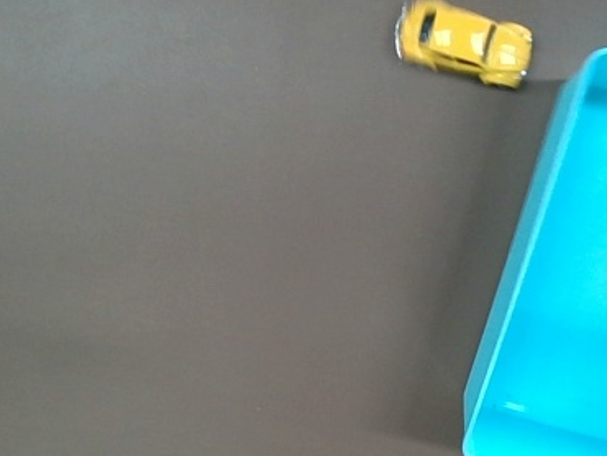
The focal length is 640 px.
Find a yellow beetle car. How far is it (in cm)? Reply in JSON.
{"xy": [450, 38], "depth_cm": 50.3}
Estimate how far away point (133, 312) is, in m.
0.600
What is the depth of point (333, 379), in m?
0.602
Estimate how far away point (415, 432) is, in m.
0.609
